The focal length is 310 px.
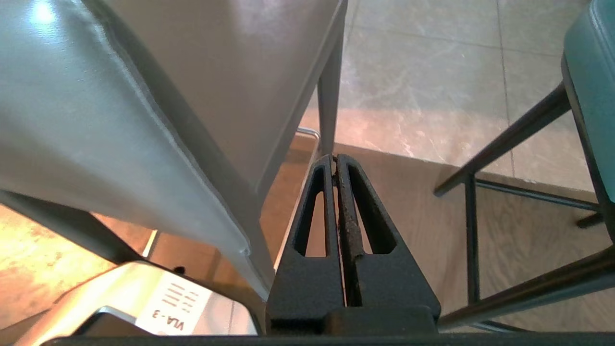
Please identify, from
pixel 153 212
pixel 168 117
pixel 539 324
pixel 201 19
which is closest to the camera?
pixel 168 117

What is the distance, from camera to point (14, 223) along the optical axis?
890 millimetres

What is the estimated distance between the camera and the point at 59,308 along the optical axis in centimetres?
56.5

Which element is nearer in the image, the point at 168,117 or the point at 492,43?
the point at 168,117

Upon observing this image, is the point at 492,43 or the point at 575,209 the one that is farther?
the point at 492,43

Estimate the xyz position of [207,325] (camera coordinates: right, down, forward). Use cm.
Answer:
(-17.5, 25.8, 52.5)

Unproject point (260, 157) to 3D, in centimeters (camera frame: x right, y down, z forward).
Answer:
(-4.9, -1.7, 30.5)

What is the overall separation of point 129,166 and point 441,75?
119.8cm

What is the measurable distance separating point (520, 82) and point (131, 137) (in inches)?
53.01

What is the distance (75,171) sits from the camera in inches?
7.91

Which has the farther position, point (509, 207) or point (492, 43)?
point (492, 43)

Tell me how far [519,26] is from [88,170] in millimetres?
1617

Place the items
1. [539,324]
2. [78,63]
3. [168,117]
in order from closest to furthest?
[78,63]
[168,117]
[539,324]

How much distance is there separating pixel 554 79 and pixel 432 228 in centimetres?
79.9

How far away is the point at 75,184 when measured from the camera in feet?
0.765

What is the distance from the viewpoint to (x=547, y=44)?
1228 mm

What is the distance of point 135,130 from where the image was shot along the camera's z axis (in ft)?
0.450

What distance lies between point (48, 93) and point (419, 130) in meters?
1.023

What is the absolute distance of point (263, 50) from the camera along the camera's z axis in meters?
0.381

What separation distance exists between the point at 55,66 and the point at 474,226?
73.5 cm

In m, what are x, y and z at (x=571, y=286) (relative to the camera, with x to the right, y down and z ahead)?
(0.334, 0.143, 0.392)

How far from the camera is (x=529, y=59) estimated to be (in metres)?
1.189

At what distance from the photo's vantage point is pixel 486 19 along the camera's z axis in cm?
130.9
